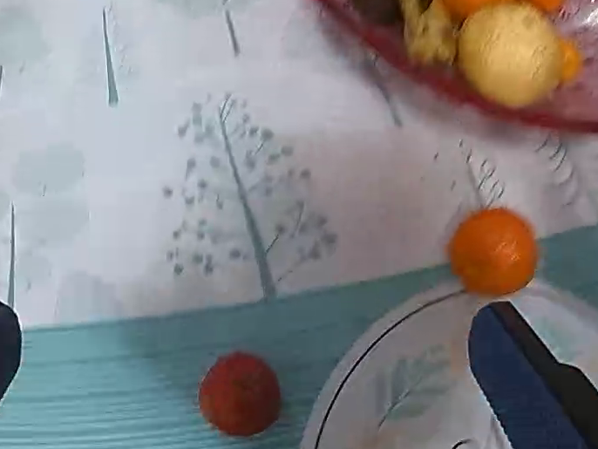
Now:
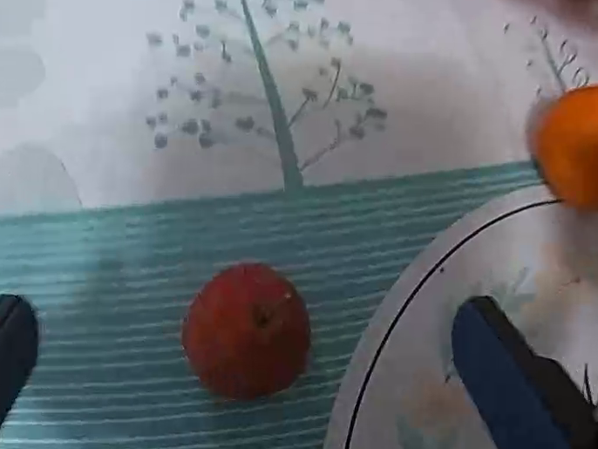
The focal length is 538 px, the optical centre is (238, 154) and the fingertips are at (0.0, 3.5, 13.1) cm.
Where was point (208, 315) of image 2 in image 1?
[209, 385]
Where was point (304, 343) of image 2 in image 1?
[277, 400]
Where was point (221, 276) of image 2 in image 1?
[220, 360]
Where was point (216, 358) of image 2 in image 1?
[218, 411]
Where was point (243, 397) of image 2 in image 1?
[234, 437]
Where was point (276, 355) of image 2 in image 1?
[258, 409]
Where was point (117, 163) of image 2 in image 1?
[147, 284]
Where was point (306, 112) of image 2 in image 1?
[278, 242]
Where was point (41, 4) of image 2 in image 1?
[80, 161]
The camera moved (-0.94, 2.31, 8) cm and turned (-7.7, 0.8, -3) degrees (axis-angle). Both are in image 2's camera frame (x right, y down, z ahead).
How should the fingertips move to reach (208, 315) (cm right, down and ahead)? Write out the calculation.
Same point in image 1: (209, 385)
Lens distortion: too large to triangulate
Depth by eye ≈ 12.9 cm
Right of the camera = (x − centre x) × depth ÷ focal length = (208 − 238) × 12.9 ÷ 538 = -0.7 cm
Down from the camera = (y − centre y) × depth ÷ focal length = (315 − 154) × 12.9 ÷ 538 = 3.9 cm
Offset = (right, down, depth) − fingertips = (-0.7, 3.9, 12.9) − (0.0, 3.5, 13.1) = (-0.7, 0.4, -0.2) cm
Would closing now pinch that exact spot? yes
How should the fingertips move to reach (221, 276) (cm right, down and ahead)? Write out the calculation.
Same point in image 1: (220, 360)
Lens distortion: too large to triangulate
Depth by eye ≈ 13.7 cm
Right of the camera = (x − centre x) × depth ÷ focal length = (221 − 238) × 13.7 ÷ 538 = -0.4 cm
Down from the camera = (y − centre y) × depth ÷ focal length = (276 − 154) × 13.7 ÷ 538 = 3.1 cm
Offset = (right, down, depth) − fingertips = (-0.4, 3.1, 13.7) − (0.0, 3.5, 13.1) = (-0.4, -0.4, 0.6) cm
Would closing now pinch that exact spot? maybe
